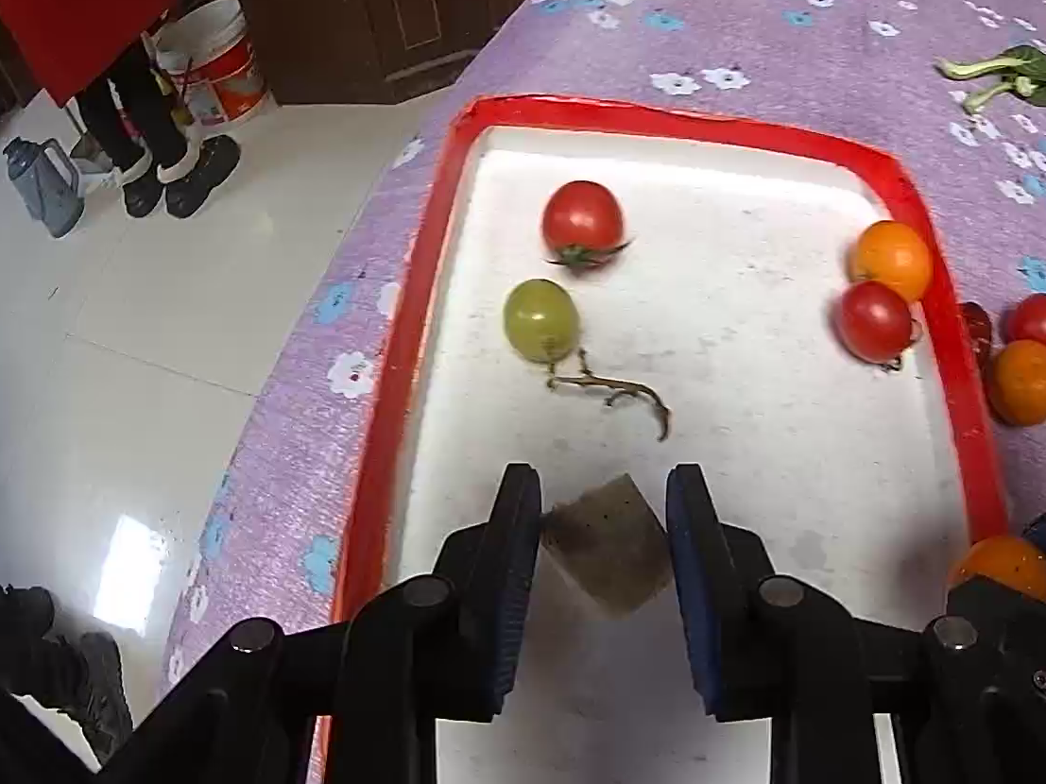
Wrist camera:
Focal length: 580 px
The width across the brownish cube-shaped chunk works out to 2.3 cm.
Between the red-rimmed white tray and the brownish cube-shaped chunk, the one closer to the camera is the brownish cube-shaped chunk.
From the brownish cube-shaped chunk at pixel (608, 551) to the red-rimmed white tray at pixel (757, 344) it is 12.1 cm.
